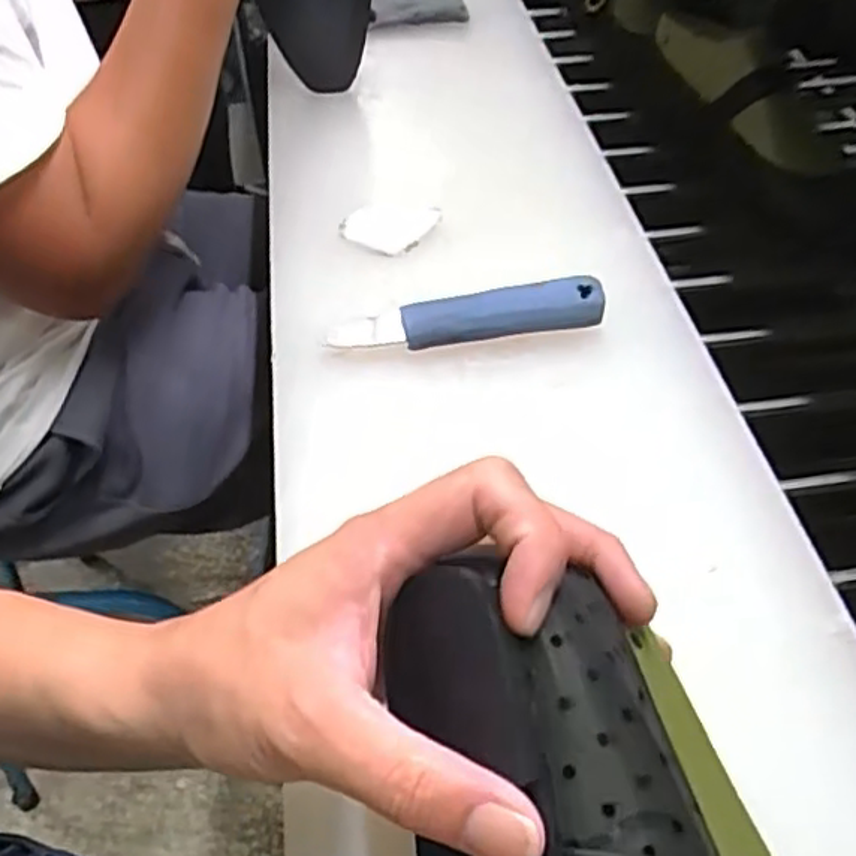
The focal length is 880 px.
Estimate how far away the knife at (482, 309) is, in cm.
50.1
